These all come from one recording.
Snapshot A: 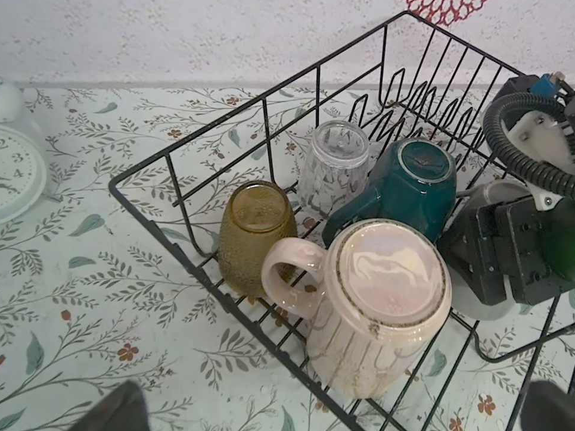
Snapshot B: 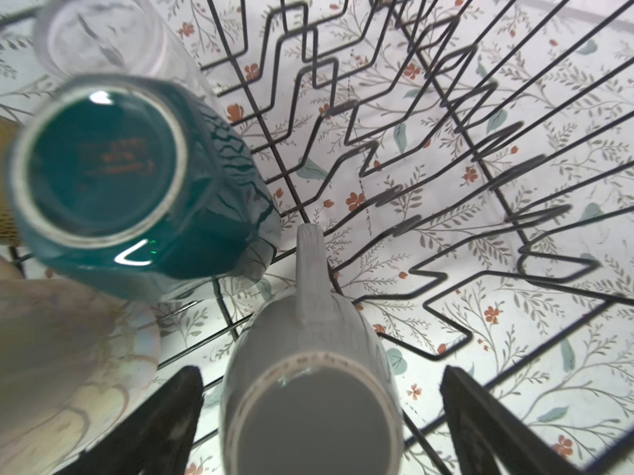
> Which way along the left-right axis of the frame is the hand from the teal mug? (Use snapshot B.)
Right
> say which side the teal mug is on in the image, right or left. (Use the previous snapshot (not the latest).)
Right
